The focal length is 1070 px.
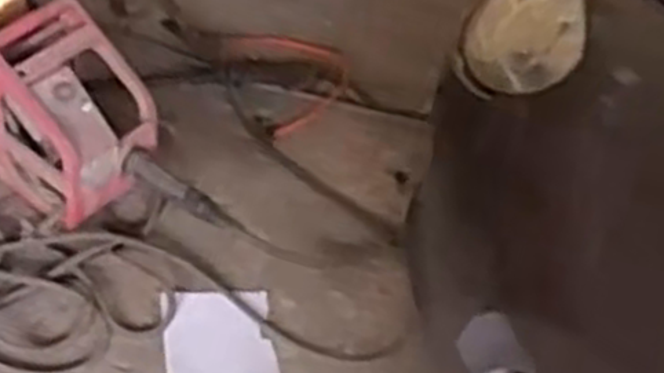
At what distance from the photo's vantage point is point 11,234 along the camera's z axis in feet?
5.681

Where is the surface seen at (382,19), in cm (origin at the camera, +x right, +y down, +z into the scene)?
(10.7, -36.4, 239.7)

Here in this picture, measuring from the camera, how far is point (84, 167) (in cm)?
165.9

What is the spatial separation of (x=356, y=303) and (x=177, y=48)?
0.689 m

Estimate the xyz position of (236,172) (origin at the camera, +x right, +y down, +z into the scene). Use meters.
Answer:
(-0.176, -0.026, 1.965)

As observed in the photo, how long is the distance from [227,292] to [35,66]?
47.4 cm

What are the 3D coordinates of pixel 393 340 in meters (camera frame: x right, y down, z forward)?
(0.097, 0.248, 1.739)

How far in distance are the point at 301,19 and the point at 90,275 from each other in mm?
935

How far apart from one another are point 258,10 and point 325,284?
0.839 m

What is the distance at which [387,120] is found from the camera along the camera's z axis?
2084mm

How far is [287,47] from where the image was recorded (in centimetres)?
221.4

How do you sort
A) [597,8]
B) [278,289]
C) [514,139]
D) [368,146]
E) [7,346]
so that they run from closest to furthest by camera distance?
[597,8] → [514,139] → [7,346] → [278,289] → [368,146]

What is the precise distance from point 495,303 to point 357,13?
1327 millimetres

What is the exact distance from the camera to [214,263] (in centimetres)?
179.3

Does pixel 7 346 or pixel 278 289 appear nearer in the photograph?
pixel 7 346

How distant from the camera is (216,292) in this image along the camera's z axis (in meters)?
1.725

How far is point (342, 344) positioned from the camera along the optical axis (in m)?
1.727

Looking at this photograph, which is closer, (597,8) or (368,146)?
(597,8)

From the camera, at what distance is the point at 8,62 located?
5.309ft

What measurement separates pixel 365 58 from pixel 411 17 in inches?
5.16

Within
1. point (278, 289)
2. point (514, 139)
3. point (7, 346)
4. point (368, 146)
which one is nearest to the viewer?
point (514, 139)

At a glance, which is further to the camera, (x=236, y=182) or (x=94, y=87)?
(x=236, y=182)

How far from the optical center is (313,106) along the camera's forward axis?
2.115 meters
